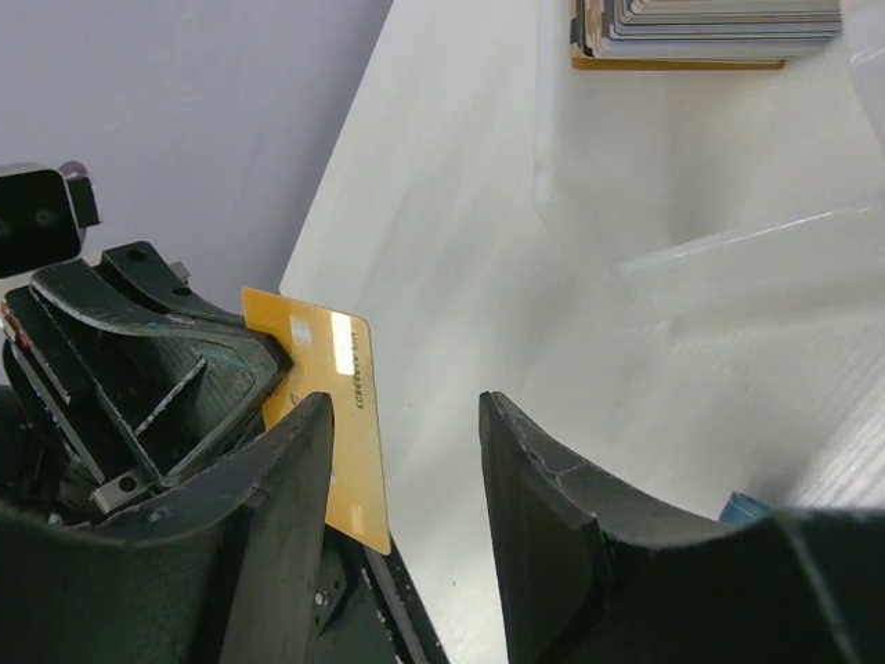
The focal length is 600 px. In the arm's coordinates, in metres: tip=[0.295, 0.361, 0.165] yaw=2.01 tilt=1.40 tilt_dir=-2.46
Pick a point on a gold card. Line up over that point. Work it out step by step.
Gold card: pixel (321, 335)
Going straight down, the gripper lands at: (729, 464)
Gap right in the picture ≈ -0.028 m
Gap up in the picture ≈ 0.025 m
Picture right, in the arm's axes = (cos(yaw), sin(yaw)) = (cos(2.01), sin(2.01)) = (-0.425, 0.905)
Picture up, in the arm's axes = (-sin(yaw), cos(yaw)) = (-0.905, -0.425)
Move = gap right · picture right + gap up · picture up = -0.028 · (-0.425, 0.905) + 0.025 · (-0.905, -0.425) = (-0.011, -0.036) m
Goal = tip + move = (0.295, 0.361) + (-0.011, -0.036) = (0.284, 0.325) m
Length of the move = √((-0.011)² + (-0.036)²) = 0.038 m
Lined up already (within 0.02 m)? 0.038 ≥ 0.02, so no
